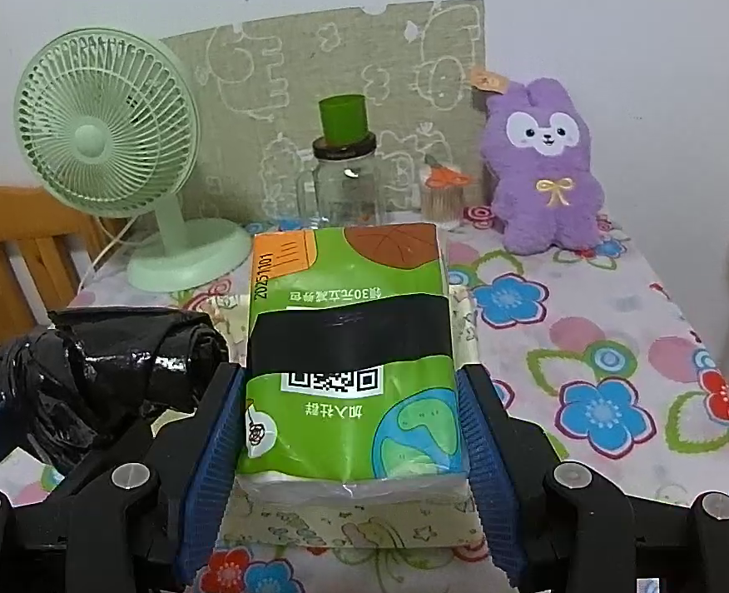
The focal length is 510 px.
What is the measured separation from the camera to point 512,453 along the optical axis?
0.087 m

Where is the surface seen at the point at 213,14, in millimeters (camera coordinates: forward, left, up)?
(575, 197, 364)

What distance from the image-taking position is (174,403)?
114mm

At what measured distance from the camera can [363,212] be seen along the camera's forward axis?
573mm

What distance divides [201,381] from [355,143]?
45.2 cm

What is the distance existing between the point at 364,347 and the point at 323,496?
35 millimetres

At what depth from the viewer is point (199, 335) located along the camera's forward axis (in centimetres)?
12.1

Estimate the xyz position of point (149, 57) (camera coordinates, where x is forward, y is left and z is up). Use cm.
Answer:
(41.9, 20.5, 22.3)

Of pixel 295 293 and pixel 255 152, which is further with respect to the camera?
pixel 255 152

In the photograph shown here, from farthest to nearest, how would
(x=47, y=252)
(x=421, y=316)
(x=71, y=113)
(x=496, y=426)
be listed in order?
(x=47, y=252) > (x=71, y=113) > (x=421, y=316) > (x=496, y=426)

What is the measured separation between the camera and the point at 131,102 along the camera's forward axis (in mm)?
426

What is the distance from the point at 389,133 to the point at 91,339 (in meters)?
0.599

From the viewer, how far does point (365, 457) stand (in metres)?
0.103

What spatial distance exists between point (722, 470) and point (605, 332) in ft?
0.590

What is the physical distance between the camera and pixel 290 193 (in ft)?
2.333

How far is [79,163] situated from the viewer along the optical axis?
1.485 ft

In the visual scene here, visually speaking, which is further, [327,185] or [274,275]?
[327,185]

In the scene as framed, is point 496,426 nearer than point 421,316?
Yes

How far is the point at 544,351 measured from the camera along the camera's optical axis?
0.431 meters

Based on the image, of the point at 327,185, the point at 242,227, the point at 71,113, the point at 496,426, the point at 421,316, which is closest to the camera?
the point at 496,426

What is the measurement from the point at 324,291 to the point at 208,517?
2.47 inches

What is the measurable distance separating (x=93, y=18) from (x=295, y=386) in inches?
28.15

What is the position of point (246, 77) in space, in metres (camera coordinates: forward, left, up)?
(0.623, 0.156, 0.287)
